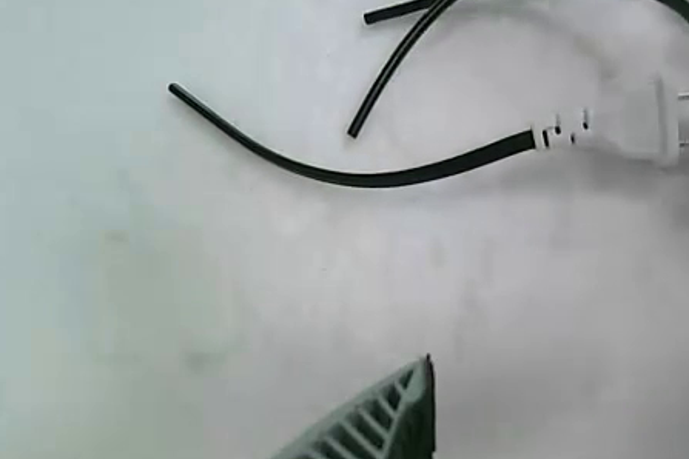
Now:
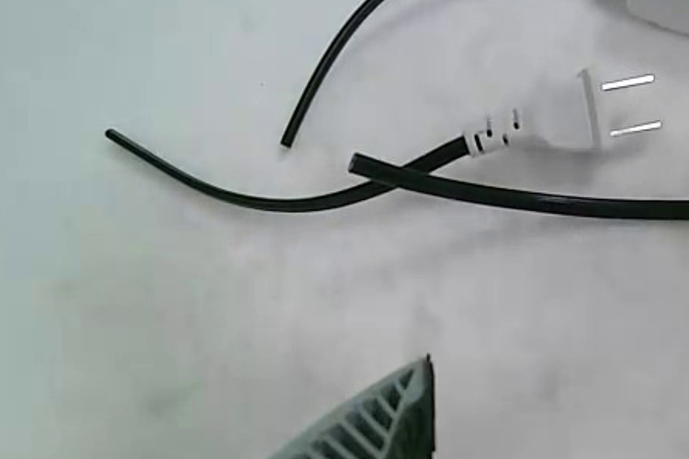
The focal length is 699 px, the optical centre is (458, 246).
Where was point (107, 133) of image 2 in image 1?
[169, 87]
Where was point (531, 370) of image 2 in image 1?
[577, 368]
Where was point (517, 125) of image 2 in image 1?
[586, 125]
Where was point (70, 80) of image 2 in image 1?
[138, 32]
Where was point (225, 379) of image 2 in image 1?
[267, 344]
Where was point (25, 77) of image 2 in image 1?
[92, 24]
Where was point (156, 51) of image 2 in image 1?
[228, 13]
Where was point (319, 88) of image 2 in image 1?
[389, 67]
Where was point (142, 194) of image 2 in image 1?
[200, 152]
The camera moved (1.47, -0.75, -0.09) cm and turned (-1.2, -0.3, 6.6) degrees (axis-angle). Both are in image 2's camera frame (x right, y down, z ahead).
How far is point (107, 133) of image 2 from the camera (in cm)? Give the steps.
Match in image 1: (169, 87)
Lens distortion: small
Corrected for the turn = (169, 87) rotated by (1.2, 0.3, -6.6) degrees = (155, 106)
Disparity in x = 155 − 107 = 48 px
Pixels from centre = 155 − 458 = -303 px
Depth = (focal length × move right − pixels from centre × move ahead) ÷ disparity = (699 × 1.47 − (-303) × (-0.09)) ÷ 48 = (1027.53 − 27.27) ÷ 48 = 1000.26 ÷ 48 = 20.8 cm
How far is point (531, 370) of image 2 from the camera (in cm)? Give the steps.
Match in image 1: (577, 368)
Lens distortion: small
Corrected for the turn = (577, 368) rotated by (1.2, 0.3, -6.6) degrees = (593, 338)
Disparity in x = 593 − 531 = 62 px
Pixels from centre = 593 − 458 = 135 px
Depth = (focal length × move right − pixels from centre × move ahead) ÷ disparity = (699 × 1.47 − 135 × (-0.09)) ÷ 62 = (1027.53 − (-12.15)) ÷ 62 = 1039.68 ÷ 62 = 16.8 cm
